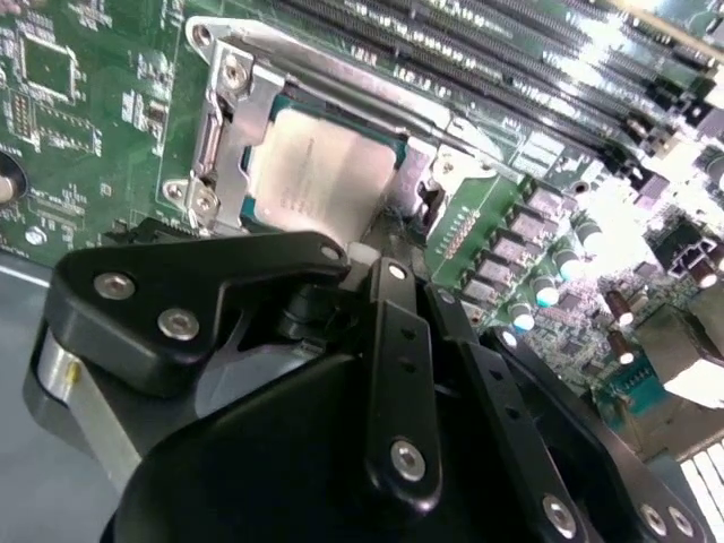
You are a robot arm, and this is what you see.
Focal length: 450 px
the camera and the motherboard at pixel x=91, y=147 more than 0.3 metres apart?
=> No
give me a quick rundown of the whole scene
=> A black multi-fingered robot hand is reaching over a green computer motherboard. A square metal-topped processor sits in an open socket frame just beyond the fingers, with memory slots above it and capacitors and connectors to the right. The right side is brightly lit and a bit washed out.
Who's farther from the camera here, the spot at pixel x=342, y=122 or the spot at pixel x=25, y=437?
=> The spot at pixel x=25, y=437
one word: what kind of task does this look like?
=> Assembly
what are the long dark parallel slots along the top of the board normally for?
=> They normally hold memory modules (RAM sticks).
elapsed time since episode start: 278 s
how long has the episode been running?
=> 278 seconds
